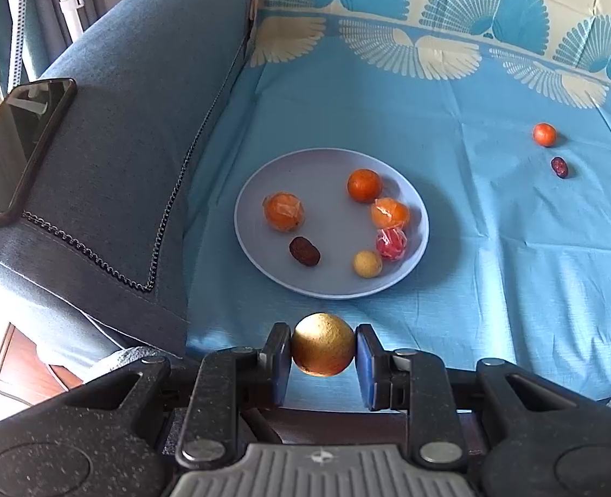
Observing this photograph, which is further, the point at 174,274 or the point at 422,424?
the point at 174,274

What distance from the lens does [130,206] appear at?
1.014 ft

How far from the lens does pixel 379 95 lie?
1.840 ft

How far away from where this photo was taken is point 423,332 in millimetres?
350

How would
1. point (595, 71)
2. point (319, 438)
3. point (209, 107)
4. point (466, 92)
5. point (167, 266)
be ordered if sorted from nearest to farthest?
point (319, 438), point (167, 266), point (209, 107), point (466, 92), point (595, 71)

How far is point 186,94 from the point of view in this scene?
0.41 m

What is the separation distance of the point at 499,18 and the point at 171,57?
1.970ft

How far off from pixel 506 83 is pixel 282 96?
0.39m

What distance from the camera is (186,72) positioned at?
0.42 m

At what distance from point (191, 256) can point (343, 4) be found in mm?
537

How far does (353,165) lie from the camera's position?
1.482ft

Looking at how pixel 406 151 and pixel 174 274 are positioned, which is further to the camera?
pixel 406 151

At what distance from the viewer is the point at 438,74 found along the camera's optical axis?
60.3cm

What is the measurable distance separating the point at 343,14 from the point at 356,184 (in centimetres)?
41.6

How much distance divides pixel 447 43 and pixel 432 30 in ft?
0.12

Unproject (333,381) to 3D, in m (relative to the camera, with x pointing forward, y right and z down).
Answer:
(0.332, 0.023, 0.114)

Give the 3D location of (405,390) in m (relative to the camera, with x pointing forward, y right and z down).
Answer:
(0.098, 0.026, 0.037)

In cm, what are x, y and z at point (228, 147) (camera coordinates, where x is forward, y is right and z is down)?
(48.2, -9.6, -12.3)

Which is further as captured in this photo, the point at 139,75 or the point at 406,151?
the point at 406,151

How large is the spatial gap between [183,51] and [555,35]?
2.273ft

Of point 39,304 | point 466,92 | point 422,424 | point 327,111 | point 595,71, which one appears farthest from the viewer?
point 595,71

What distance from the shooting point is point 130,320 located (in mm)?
276

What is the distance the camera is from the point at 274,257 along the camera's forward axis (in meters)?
0.38
